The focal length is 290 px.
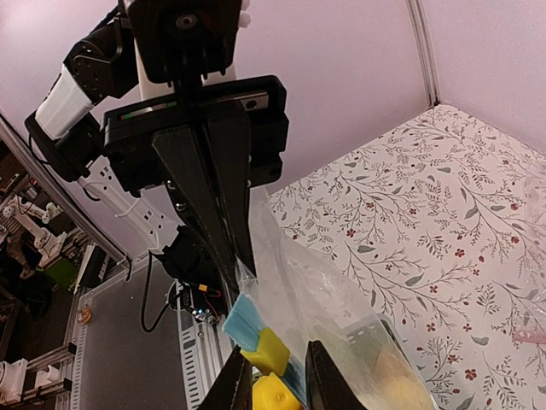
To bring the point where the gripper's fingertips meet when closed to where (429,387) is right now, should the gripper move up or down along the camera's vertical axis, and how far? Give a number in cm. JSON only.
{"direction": "down", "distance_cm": 18.8}

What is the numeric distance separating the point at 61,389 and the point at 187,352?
1.400 ft

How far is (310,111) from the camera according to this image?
68.5 cm

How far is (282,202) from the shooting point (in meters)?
0.69

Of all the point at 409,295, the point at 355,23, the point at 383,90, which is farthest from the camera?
the point at 383,90

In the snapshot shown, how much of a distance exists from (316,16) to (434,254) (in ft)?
1.79

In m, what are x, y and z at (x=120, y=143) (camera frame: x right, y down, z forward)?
(-0.073, -0.028, 0.123)

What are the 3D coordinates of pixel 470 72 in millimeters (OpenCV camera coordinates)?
(485, -324, 555)

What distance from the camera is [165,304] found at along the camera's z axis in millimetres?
586

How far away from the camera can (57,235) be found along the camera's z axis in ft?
3.66

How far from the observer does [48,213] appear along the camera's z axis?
0.99 meters

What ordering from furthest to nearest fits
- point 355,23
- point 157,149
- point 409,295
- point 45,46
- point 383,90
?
point 383,90 > point 355,23 > point 45,46 > point 409,295 > point 157,149

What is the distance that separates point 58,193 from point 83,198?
6.8 centimetres

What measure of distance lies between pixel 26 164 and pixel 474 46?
42.97 inches

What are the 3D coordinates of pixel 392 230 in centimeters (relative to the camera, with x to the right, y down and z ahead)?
(21.5, 4.9, 49.8)

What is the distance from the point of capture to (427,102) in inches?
30.33

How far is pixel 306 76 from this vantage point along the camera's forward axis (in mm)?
633

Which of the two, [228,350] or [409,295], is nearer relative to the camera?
[409,295]

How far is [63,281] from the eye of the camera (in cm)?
242.0

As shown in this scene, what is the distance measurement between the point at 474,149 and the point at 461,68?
0.23 metres

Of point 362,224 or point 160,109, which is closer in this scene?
point 160,109

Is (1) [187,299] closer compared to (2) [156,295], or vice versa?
(1) [187,299]

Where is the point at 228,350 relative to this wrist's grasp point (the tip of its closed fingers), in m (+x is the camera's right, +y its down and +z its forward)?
(-0.081, 0.202, 0.362)

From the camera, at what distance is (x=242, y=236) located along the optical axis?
0.12 meters

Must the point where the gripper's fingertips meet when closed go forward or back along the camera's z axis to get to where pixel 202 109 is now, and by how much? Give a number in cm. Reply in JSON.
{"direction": "forward", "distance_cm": 4.2}

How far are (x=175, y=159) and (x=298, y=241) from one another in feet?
1.55

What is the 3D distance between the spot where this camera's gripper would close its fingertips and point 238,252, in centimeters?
4.3
